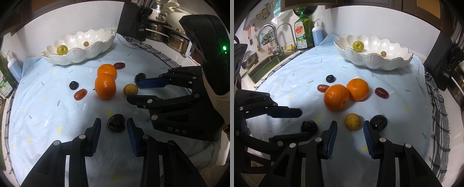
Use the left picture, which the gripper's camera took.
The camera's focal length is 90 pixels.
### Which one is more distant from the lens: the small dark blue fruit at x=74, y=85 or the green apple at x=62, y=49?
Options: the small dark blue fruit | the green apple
the green apple

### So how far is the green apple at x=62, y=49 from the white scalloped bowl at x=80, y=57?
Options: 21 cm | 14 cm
14 cm

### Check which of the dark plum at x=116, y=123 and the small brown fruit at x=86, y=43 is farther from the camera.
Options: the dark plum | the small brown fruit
the small brown fruit

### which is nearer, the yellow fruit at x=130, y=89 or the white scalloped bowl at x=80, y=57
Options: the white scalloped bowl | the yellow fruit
the yellow fruit

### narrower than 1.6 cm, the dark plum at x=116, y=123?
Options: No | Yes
No

